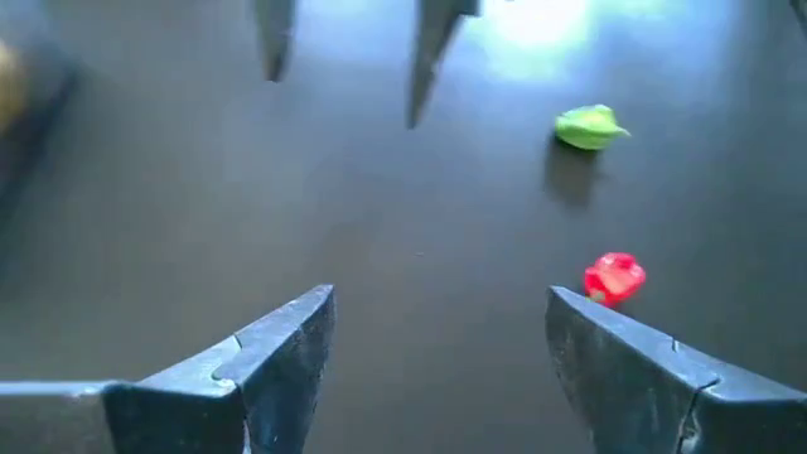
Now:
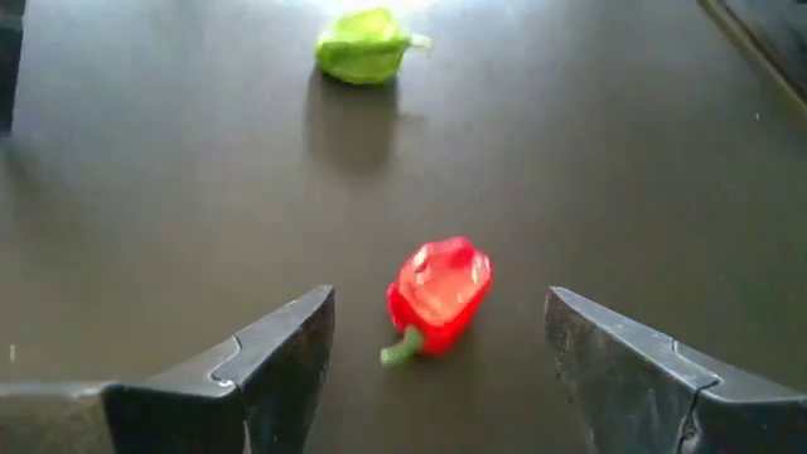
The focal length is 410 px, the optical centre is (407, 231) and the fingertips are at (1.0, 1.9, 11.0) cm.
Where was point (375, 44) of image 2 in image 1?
[595, 131]
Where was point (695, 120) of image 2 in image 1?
out of view
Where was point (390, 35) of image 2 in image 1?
[606, 128]
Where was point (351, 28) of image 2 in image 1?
[582, 117]
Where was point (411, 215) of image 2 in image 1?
[596, 235]
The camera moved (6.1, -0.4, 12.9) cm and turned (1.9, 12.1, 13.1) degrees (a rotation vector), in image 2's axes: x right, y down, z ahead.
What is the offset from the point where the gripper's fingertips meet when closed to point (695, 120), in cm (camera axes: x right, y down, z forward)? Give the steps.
Same point in image 1: out of view, so can't triangulate
Depth by eye ≈ 20.6 cm
Right of the camera ≈ 14.7 cm
Down from the camera ≈ -5.7 cm
From the fingertips = (right, down, depth) - fingertips = (14.7, -5.7, 20.6) - (1.0, 1.9, 11.0) = (13.7, -7.6, 9.6) cm
Between the fingers? no
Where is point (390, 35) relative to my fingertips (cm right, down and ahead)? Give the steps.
Same point in image 1: (606, 128)
Lens distortion: small
Corrected for the turn = (606, 128) rotated by (-1.9, -12.1, -13.1) degrees = (483, 119)
Shift in x = 483 - 390 = 93 px
Pixels from centre = 483 - 407 = 76 px
Depth = (focal length × move right - pixels from centre × move ahead) / shift = (410 × 6.1 - 76 × 12.9) / 93 = (2501 - 980.4) / 93 = 1520.6 / 93 = 16.4 cm
Right of the camera = (x - centre x) × depth / focal length = (390 - 407) × 16.4 / 410 = -0.7 cm
Down from the camera = (y - centre y) × depth / focal length = (35 - 231) × 16.4 / 410 = -7.8 cm
From the fingertips = (right, down, depth) - fingertips = (-0.7, -7.8, 16.4) - (1.0, 1.9, 11.0) = (-1.7, -9.7, 5.4) cm
Between the fingers? no
